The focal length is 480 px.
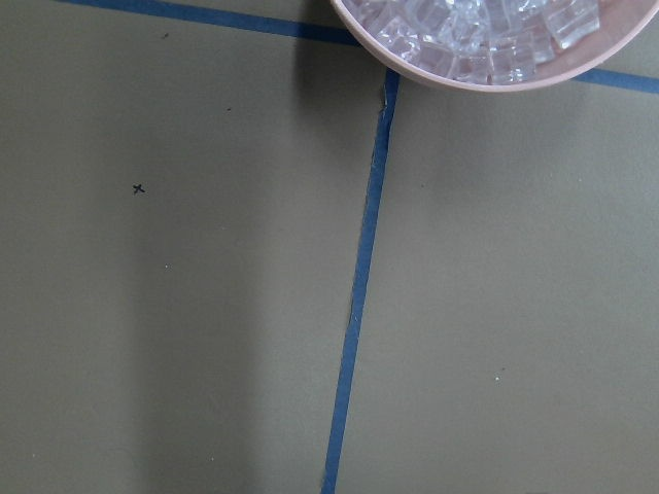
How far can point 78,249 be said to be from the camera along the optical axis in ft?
1.119

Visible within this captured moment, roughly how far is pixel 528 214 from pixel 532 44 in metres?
0.118

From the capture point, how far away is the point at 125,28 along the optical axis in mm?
326

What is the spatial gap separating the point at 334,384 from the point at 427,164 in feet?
0.576

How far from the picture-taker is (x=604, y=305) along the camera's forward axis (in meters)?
0.352

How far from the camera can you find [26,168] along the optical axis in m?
0.334

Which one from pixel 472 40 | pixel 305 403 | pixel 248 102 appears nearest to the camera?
pixel 472 40

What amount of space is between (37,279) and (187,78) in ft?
0.591

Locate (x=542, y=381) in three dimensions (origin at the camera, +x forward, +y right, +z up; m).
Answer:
(0.358, 0.159, -0.102)

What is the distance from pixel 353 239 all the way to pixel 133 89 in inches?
7.32

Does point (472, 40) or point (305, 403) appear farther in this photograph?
point (305, 403)

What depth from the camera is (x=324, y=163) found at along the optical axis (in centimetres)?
33.8

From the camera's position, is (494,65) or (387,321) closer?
(494,65)

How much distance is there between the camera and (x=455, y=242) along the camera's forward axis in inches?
13.60

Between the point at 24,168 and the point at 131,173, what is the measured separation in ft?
0.246

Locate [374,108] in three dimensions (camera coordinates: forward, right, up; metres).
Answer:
(0.334, 0.031, 0.096)

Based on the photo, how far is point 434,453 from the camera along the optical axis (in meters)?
0.362

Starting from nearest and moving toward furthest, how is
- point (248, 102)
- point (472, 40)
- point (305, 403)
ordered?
point (472, 40), point (248, 102), point (305, 403)

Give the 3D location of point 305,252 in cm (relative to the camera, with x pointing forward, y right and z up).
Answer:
(34.4, -1.8, -0.5)

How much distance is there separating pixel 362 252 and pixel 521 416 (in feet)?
0.571

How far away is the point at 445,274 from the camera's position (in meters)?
0.348

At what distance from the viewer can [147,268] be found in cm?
34.4
